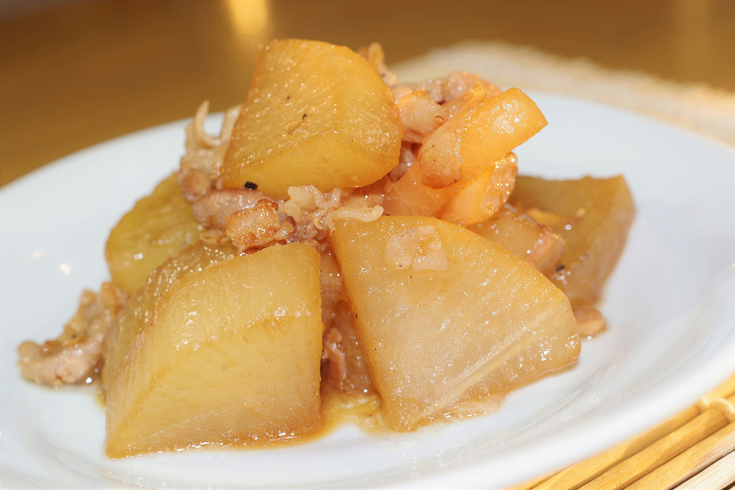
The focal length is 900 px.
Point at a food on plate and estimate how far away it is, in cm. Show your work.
Location: (340, 264)
Edges: (23, 361), (622, 181)
Span in the image = √((622 − 23)² + (361 − 181)²) = 625 px
Physical span ≈ 12.5 cm
Distance = focal length × physical span ÷ span in the image = 900 × 12.5 ÷ 625 = 18.0 cm
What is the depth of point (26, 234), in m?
0.24
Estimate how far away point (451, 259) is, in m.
0.17
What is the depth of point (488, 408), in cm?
17.3
